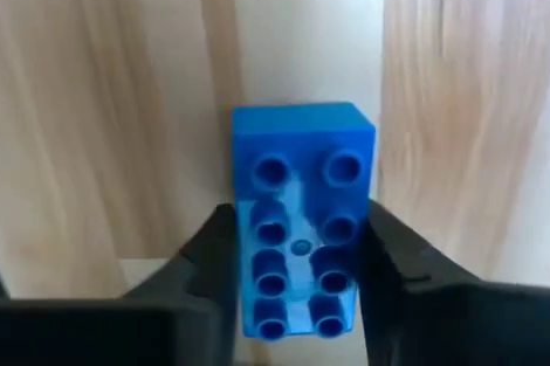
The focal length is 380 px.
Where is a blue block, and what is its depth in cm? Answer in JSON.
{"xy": [301, 144], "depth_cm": 7.9}
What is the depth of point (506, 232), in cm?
10.3
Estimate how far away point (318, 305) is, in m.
0.09
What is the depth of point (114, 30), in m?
0.09
